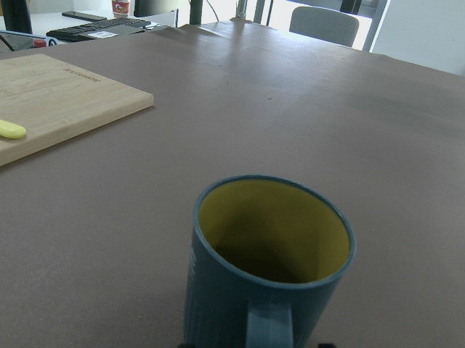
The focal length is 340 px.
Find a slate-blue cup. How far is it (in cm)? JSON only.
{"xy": [273, 249], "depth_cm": 22.5}
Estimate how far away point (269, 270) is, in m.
0.23
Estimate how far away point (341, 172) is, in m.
0.42
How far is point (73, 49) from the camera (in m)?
0.68
